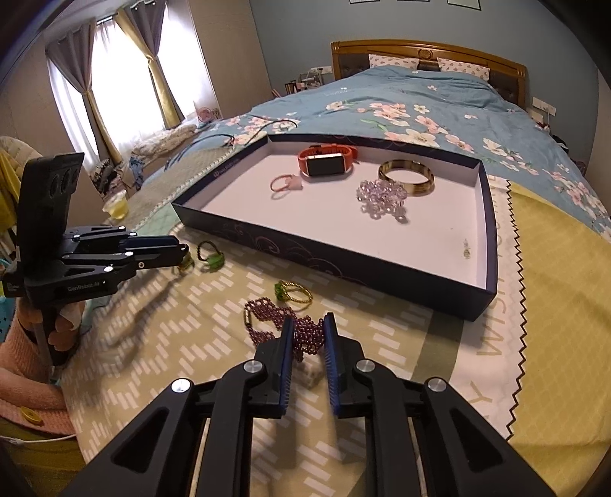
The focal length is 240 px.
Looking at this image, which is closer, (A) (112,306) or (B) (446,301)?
(B) (446,301)

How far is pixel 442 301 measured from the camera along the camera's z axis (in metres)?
0.120

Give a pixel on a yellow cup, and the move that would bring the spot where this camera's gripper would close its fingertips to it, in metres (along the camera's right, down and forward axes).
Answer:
[117, 205], offset (-0.330, -0.140, 0.169)

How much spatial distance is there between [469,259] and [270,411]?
0.543 feet

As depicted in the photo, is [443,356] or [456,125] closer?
[443,356]

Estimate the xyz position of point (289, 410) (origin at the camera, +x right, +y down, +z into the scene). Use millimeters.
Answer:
(-9, 77, 108)

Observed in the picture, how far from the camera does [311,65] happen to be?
1.822 metres

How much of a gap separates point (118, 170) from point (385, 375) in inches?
90.00

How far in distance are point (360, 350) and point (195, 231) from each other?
211 millimetres

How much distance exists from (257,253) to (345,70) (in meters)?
2.359

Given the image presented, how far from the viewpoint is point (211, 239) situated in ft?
0.706

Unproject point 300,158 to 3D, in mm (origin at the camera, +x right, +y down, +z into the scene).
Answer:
(-7, -120, 248)

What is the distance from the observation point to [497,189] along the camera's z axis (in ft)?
0.620

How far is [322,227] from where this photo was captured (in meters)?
0.195

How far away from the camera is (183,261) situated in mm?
191

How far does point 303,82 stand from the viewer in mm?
1941

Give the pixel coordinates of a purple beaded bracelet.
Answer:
(267, 325)

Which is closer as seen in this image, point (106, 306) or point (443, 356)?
point (443, 356)

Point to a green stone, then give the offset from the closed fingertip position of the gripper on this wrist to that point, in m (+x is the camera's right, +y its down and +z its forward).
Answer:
[292, 293], offset (-0.011, -0.018, 0.029)

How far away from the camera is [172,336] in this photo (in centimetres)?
14.9
